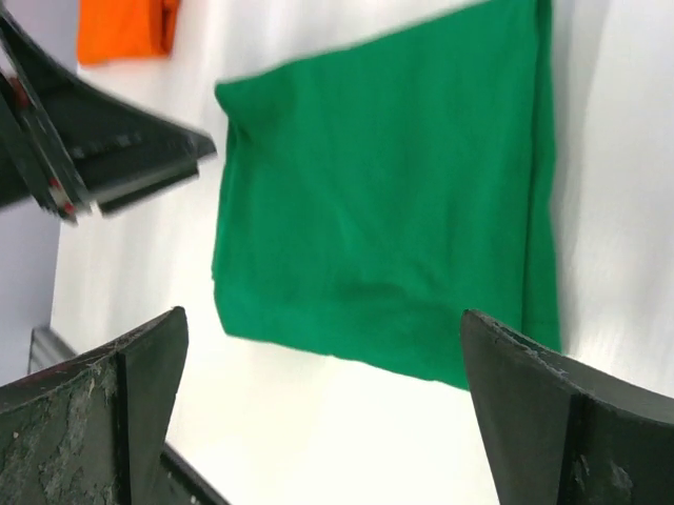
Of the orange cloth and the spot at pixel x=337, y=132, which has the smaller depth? spot at pixel x=337, y=132
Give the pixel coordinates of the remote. Remote not visible
